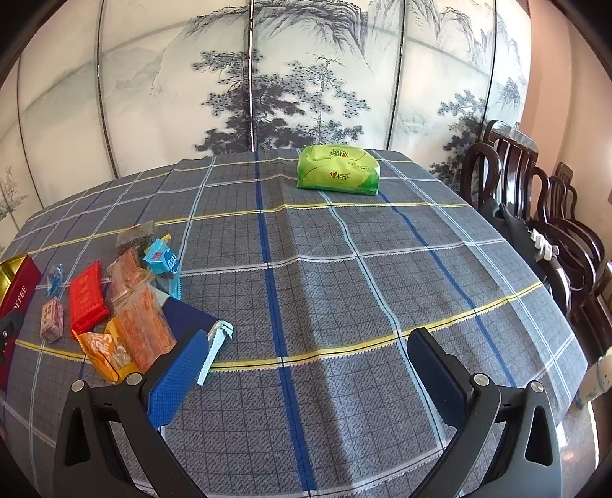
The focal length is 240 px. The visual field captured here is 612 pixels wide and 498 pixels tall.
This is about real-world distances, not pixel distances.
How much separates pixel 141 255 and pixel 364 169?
35.1 centimetres

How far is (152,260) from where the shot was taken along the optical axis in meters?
0.184

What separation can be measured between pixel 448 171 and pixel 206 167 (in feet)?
3.282

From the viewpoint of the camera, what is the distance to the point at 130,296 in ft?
0.551

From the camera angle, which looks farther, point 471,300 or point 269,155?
point 269,155

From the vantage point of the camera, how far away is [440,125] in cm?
73.9

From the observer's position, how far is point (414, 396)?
150mm

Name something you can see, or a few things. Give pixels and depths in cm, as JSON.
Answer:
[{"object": "green tissue pack", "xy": [339, 169], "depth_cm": 35.4}, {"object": "checked cloth", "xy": [344, 287], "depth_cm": 23.4}]

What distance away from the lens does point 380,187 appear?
16.03 inches

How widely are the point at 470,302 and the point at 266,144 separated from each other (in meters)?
0.673

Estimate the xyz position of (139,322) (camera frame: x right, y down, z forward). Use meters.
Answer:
(-0.136, 0.051, 0.151)

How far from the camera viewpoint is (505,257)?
281 millimetres

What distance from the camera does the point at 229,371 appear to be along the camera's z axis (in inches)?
6.45

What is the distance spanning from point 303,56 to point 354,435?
2.598ft

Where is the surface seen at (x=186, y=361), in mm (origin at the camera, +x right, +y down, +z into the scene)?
(-49, 41, 80)

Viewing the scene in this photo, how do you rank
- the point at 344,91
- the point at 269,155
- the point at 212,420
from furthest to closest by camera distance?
1. the point at 344,91
2. the point at 269,155
3. the point at 212,420

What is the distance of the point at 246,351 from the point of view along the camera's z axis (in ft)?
0.585

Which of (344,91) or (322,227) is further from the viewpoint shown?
(344,91)
